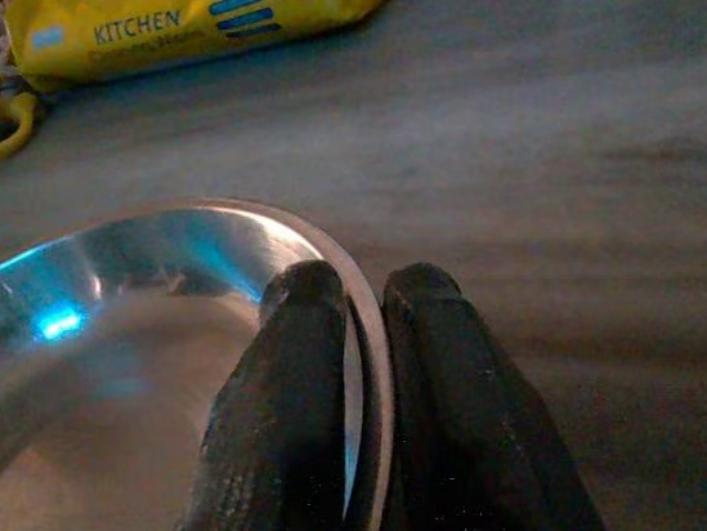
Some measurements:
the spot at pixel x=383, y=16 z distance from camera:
29.1 cm
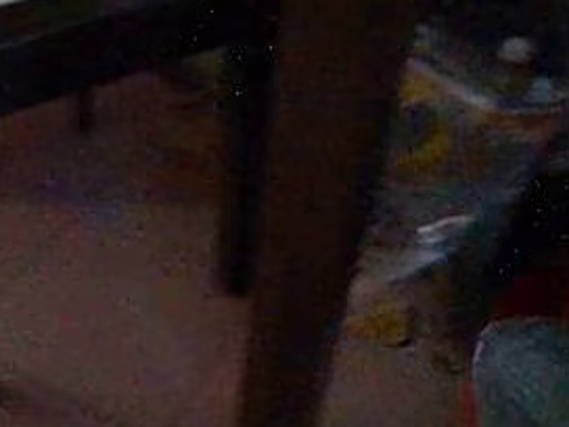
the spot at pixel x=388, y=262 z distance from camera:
94.0 cm
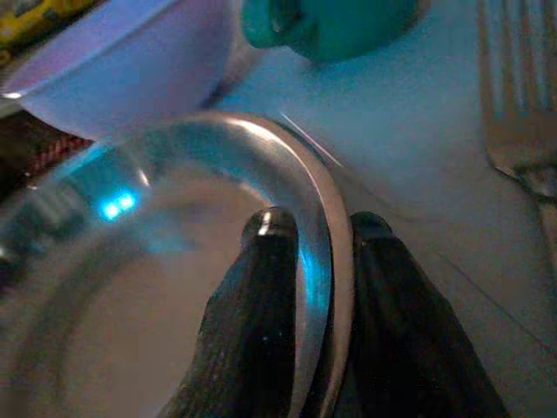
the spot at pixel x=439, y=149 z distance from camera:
12.8 cm
